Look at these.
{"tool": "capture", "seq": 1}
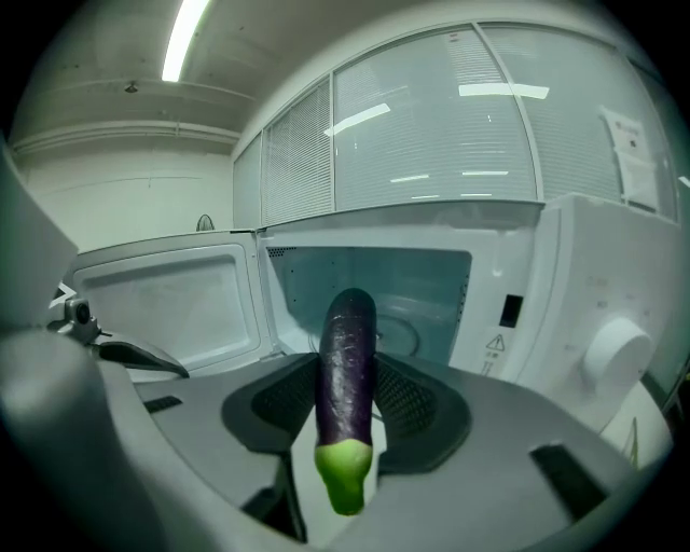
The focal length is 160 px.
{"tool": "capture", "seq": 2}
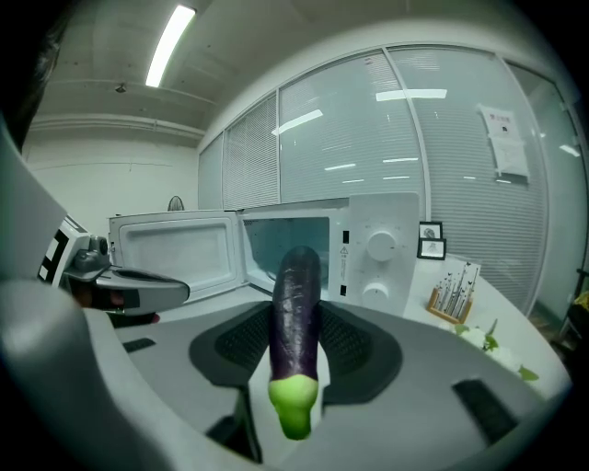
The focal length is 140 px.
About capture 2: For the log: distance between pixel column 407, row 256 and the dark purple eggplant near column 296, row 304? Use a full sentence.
Taking depth into account, pixel column 407, row 256 and the dark purple eggplant near column 296, row 304 are 156 mm apart.
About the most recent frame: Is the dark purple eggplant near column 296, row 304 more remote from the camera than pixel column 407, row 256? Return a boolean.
false
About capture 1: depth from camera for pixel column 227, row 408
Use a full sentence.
From the look of it, pixel column 227, row 408 is 38 mm from the camera.
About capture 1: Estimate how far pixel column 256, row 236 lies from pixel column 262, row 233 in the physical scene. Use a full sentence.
The straight-line distance between pixel column 262, row 233 and pixel column 256, row 236 is 12 mm.
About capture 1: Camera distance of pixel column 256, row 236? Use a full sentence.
Pixel column 256, row 236 lies at roughly 249 mm from the camera.
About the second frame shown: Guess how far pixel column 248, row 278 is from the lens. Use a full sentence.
Pixel column 248, row 278 is at a depth of 427 mm.
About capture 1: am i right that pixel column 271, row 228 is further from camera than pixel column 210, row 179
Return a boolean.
false
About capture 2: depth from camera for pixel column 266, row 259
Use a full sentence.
From where the picture was taken, pixel column 266, row 259 is about 509 mm away.
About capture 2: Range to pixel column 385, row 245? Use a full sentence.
From the look of it, pixel column 385, row 245 is 157 mm from the camera.
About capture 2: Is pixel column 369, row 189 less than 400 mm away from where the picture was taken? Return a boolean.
false
